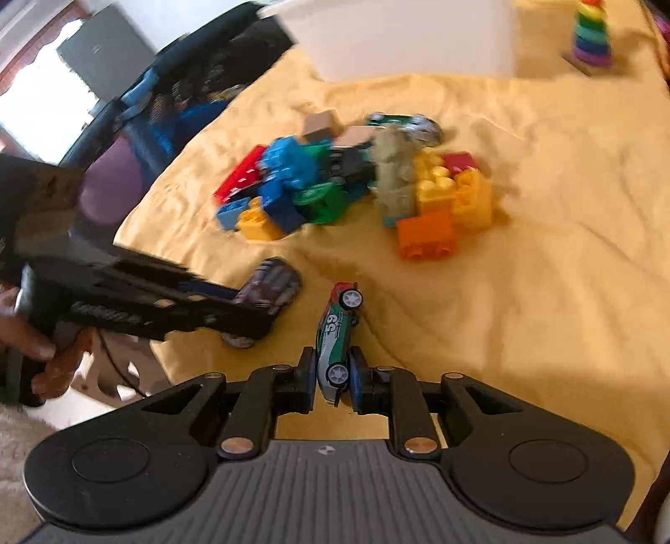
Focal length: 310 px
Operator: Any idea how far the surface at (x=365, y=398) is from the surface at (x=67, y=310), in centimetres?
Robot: Just about 13.1 centimetres.
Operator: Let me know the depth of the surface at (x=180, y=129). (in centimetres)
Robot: Estimated at 53.1 centimetres.
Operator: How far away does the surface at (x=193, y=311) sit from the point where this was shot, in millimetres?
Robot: Looks like 152 millimetres.
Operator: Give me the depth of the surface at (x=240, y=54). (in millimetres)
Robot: The camera is 888 millimetres from the surface at (x=240, y=54).
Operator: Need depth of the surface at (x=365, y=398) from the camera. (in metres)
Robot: 0.094 metres or so.
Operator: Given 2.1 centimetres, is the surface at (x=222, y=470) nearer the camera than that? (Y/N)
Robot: N
